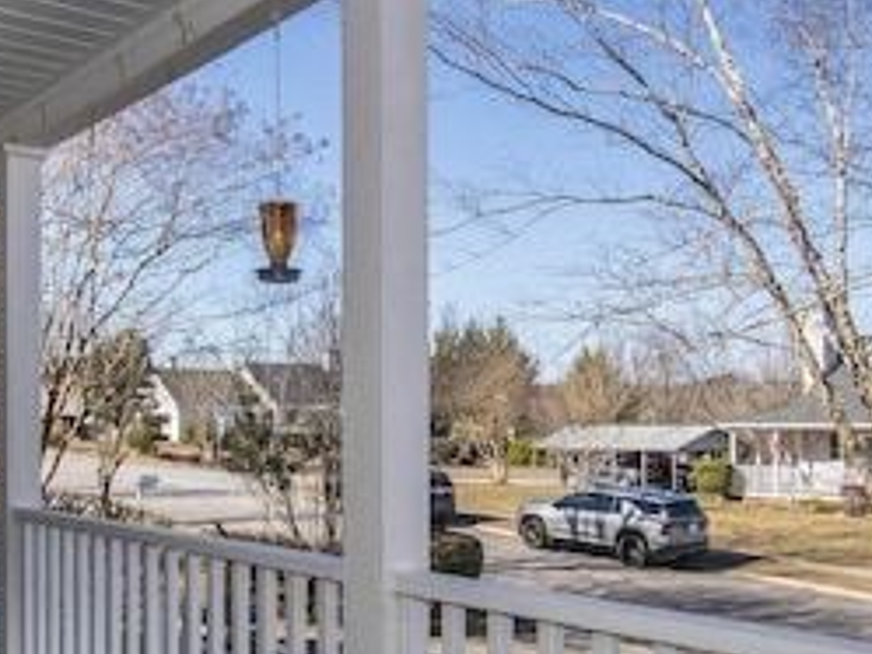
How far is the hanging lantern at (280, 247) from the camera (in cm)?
311.7
